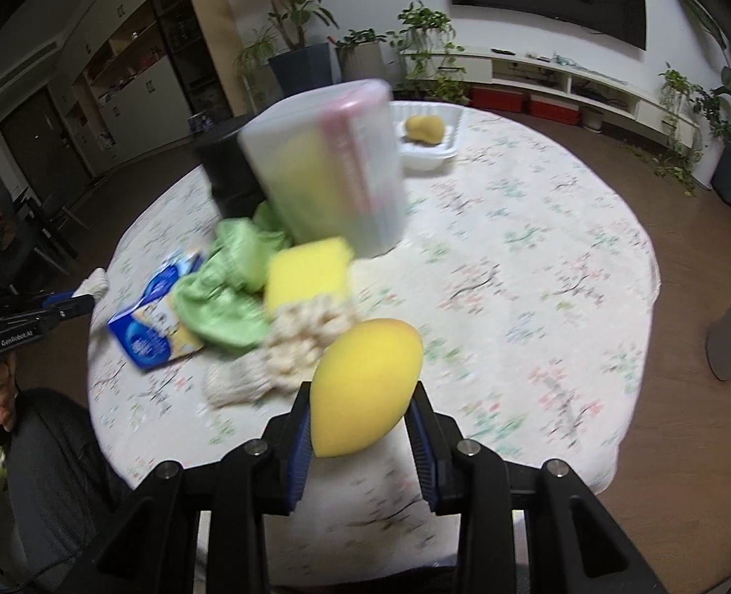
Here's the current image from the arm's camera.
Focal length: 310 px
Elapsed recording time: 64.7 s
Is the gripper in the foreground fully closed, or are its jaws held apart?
The jaws of the gripper are held apart around a yellow object.
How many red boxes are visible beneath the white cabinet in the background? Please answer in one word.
Two
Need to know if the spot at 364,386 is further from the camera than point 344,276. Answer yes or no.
no
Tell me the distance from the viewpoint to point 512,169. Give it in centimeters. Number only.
30.6
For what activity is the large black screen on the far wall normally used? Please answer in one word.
Viewing
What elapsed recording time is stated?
The stated elapsed recording time is 64.7 seconds.
